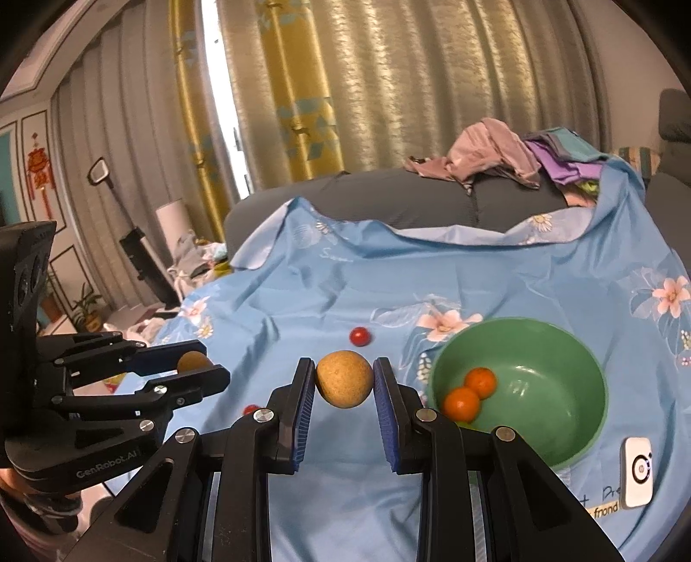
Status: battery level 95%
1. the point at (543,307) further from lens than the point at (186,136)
no
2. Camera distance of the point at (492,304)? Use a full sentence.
Looking through the camera, the point at (492,304) is about 0.409 metres away.
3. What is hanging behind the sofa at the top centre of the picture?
Long curtains in gold and grey tones are hanging there.
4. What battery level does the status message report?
The battery level is reported as 95%.
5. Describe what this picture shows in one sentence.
A black robotic gripper holds a round tan object in front of a sofa draped with a blue floral cloth, with a bowl and small red items resting on the cloth.
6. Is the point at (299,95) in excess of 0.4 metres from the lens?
yes
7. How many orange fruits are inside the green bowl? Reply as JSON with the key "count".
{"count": 2}
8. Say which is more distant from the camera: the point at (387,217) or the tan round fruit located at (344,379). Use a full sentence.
Comparing the tan round fruit located at (344,379) and the point at (387,217), the more distant object is the point at (387,217).
